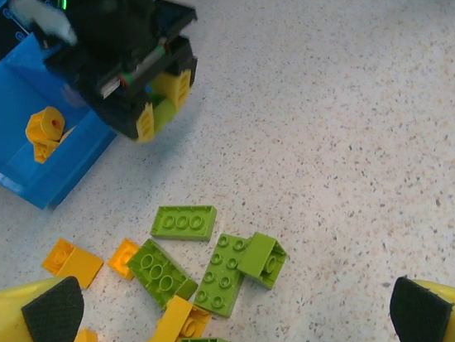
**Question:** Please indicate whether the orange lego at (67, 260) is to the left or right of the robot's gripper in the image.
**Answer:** left

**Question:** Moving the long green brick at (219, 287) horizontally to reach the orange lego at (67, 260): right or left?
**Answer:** left

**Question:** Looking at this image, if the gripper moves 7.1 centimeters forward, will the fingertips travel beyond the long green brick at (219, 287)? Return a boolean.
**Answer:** False

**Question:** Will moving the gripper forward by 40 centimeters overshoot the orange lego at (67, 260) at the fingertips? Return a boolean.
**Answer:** True

